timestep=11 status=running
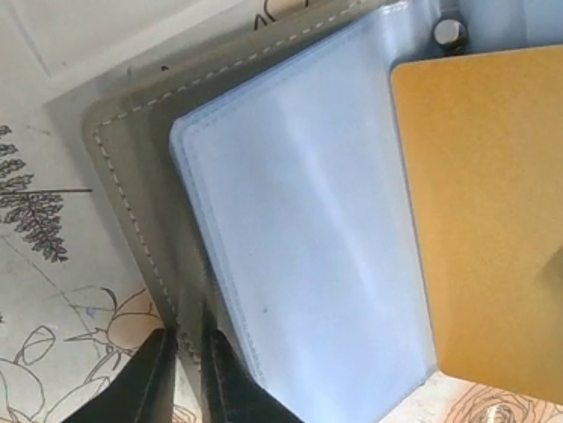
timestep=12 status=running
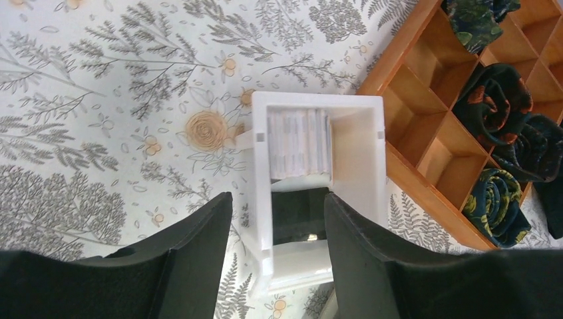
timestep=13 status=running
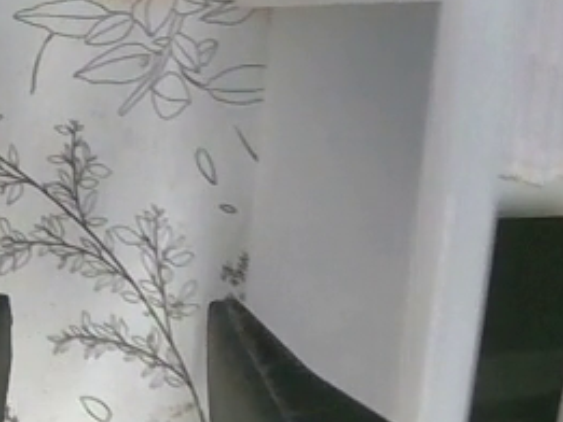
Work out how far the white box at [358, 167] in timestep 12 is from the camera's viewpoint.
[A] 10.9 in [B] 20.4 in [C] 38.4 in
[A]
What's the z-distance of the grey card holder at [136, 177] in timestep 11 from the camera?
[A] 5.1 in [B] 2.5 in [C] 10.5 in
[A]
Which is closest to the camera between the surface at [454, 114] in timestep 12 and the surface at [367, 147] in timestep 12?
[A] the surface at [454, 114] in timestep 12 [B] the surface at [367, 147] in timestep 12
[B]
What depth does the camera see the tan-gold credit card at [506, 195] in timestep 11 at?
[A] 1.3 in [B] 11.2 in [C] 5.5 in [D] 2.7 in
[C]
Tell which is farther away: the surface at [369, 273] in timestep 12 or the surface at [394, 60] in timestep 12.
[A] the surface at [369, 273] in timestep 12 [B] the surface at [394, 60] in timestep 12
[B]
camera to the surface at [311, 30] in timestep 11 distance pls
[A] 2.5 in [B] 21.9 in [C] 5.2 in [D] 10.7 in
[C]
